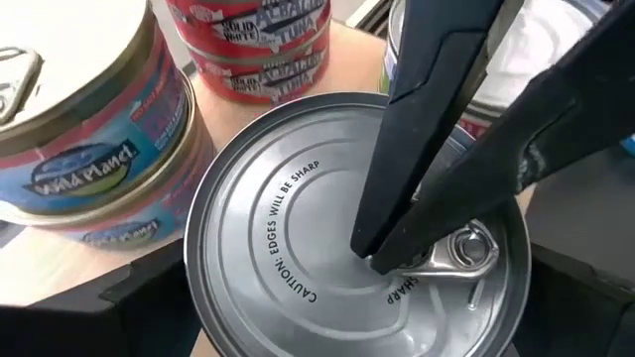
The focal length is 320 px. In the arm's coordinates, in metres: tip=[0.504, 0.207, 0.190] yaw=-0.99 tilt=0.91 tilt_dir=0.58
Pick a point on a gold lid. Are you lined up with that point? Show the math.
Gold lid: at (87, 64)
Where the gripper would land if it went straight down: (350, 237)
Error right in the picture ≈ -0.075 m
Error up in the picture ≈ 0.034 m
Picture right, in the arm's axes = (cos(yaw), sin(yaw)) = (cos(-0.99), sin(-0.99)) = (0.549, -0.836)
Picture up, in the arm's axes = (-sin(yaw), cos(yaw)) = (0.836, 0.549)
Move = error right * picture right + error up * picture up = -0.075 * (0.549, -0.836) + 0.034 * (0.836, 0.549) = (-0.013, 0.081) m
Goal = tip + move = (0.504, 0.207) + (-0.013, 0.081) = (0.491, 0.288) m
Distance to move = sqrt((-0.013)^2 + 0.081^2) = 0.082 m
Lined up (within 0.02 m)? 0.082 >= 0.02, so no
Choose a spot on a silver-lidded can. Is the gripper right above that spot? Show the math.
Silver-lidded can: at (327, 247)
Where the gripper would land if it went straight down: (350, 237)
Error right in the picture ≈ -0.008 m
Error up in the picture ≈ -0.014 m
Picture right, in the arm's axes = (cos(yaw), sin(yaw)) = (cos(-0.99), sin(-0.99)) = (0.549, -0.836)
Picture up, in the arm's axes = (-sin(yaw), cos(yaw)) = (0.836, 0.549)
Move = error right * picture right + error up * picture up = -0.008 * (0.549, -0.836) + (-0.014) * (0.836, 0.549) = (-0.016, -0.001) m
Goal = tip + move = (0.504, 0.207) + (-0.016, -0.001) = (0.488, 0.206) m
Distance to move = sqrt((-0.016)^2 + (-0.001)^2) = 0.016 m
Lined up (within 0.02 m)? 0.016 < 0.02, so yes
